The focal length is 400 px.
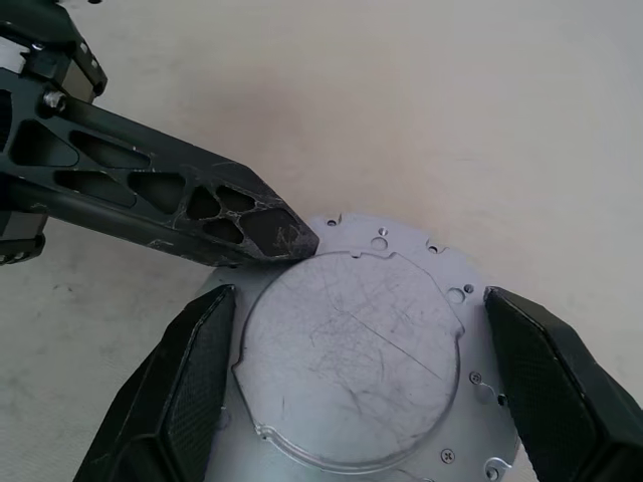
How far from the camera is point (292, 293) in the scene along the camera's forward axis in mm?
99

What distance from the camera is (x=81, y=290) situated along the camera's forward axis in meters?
0.136

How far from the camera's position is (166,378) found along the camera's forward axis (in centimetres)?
6.7

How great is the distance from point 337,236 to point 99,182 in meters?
0.060

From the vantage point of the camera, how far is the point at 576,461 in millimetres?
63

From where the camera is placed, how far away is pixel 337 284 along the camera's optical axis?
0.330 feet

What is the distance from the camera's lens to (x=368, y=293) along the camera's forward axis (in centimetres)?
9.9

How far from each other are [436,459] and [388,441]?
0.034 ft

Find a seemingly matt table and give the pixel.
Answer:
[503, 122]

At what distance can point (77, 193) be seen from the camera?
8.5cm

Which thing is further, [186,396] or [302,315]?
[302,315]

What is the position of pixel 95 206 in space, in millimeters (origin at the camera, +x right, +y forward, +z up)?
(-48, 86, 7)

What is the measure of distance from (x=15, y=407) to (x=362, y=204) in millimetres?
136

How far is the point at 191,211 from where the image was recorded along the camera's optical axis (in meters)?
0.093

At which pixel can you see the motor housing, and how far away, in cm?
(352, 373), 8.8 cm

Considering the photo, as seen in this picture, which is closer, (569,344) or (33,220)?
(569,344)

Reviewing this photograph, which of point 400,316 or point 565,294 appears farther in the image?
point 565,294

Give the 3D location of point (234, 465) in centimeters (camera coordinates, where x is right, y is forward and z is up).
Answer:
(-1.7, 8.0, -4.6)

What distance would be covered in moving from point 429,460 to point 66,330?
0.119 meters
